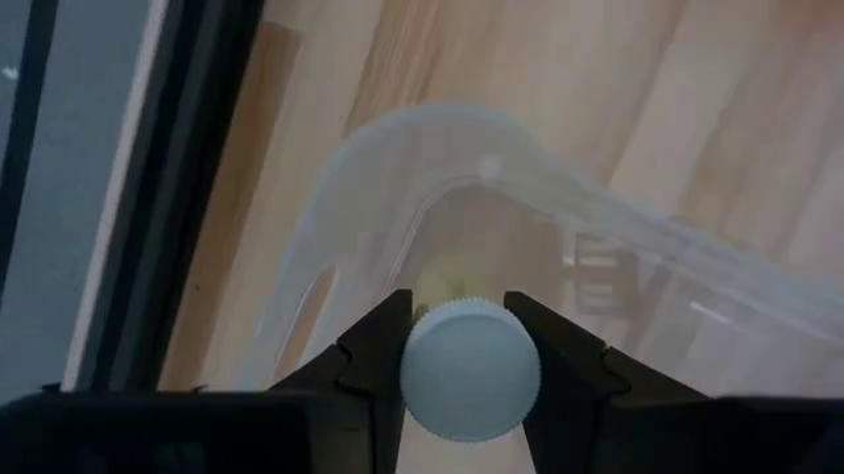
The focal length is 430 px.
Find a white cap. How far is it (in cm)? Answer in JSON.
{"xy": [470, 360], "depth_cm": 7.3}
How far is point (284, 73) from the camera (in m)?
0.142
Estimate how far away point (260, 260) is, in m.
0.153
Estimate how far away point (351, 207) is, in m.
0.147
